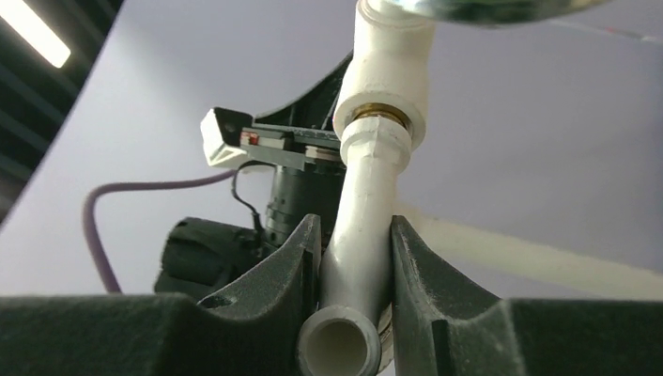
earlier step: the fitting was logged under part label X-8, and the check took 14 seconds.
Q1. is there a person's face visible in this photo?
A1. no, there's no face in view.

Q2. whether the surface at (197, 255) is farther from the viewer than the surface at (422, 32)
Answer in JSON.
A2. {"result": true}

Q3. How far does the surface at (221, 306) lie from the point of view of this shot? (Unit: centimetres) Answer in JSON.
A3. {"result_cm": 7.4}

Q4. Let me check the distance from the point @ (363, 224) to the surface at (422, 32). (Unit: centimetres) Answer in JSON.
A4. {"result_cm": 8.3}

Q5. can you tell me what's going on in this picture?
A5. dark gripper fingers are closed around a white pipe with an open end, with some black equipment and a purplish cable behind it against a pale background.

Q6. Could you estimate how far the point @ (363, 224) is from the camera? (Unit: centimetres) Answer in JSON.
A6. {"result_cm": 12.6}

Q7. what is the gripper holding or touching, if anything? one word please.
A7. pipe

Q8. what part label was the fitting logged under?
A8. the fitting was logged under part label X-8.

